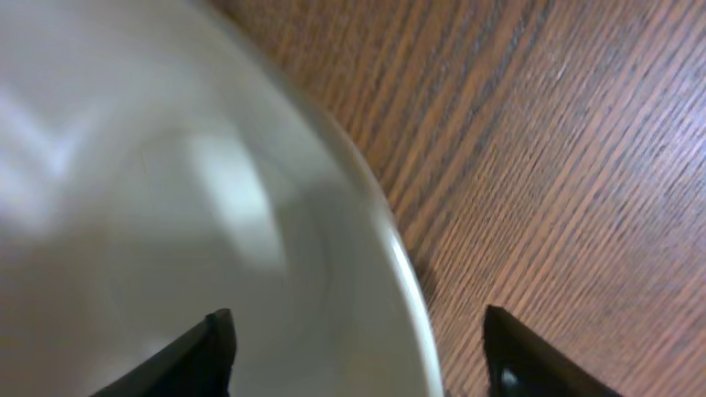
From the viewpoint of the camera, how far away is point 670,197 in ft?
0.316

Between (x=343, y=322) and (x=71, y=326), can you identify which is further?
(x=71, y=326)

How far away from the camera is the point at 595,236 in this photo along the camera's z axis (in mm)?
103

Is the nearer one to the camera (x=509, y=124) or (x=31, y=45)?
(x=509, y=124)

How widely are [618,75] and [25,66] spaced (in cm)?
18.4

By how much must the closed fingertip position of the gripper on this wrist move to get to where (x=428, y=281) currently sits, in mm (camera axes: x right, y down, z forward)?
(26, -7, 23)

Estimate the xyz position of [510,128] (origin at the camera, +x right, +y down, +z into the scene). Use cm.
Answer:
(4.5, -1.9, 10.1)

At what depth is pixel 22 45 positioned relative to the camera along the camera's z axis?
0.123 meters

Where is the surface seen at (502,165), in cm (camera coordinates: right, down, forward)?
(4.4, -0.9, 10.4)

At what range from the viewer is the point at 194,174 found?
0.121 m

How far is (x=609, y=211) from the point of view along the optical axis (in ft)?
0.330

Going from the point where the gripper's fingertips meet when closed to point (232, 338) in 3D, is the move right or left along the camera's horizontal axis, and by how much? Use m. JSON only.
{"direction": "left", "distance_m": 0.031}

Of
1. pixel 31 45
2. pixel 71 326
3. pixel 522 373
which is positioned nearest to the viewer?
pixel 522 373

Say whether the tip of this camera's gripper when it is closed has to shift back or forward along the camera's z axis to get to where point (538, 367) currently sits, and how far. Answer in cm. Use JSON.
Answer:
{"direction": "back", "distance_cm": 2.9}

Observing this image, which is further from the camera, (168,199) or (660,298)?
(168,199)

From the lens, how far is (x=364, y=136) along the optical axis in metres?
0.111

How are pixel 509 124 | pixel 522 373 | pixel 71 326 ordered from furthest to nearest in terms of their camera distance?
pixel 71 326 > pixel 509 124 > pixel 522 373

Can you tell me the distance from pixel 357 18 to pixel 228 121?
0.050m

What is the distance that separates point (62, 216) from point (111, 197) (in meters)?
0.023

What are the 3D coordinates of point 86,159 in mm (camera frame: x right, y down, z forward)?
(-94, -14, 127)

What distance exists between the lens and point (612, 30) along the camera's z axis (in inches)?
3.54

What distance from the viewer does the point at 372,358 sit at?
123 mm

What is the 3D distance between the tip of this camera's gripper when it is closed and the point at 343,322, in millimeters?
29

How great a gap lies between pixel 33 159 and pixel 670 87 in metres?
0.199

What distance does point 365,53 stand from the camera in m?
0.105

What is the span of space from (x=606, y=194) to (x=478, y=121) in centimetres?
4.1

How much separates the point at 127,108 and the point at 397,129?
9.0cm
